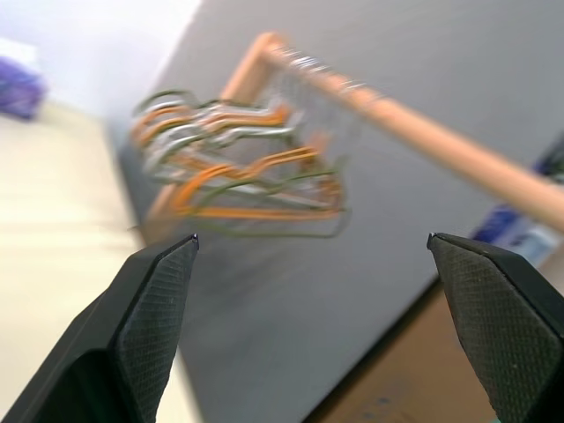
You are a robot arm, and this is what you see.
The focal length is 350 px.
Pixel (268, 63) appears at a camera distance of 43.2cm.
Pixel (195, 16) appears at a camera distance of 71.1cm.
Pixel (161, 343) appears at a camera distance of 7.6cm.
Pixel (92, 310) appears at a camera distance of 6.4cm.
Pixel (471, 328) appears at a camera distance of 8.3cm.
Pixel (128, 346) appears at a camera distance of 6.1cm.
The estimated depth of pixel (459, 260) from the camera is 8.9cm.
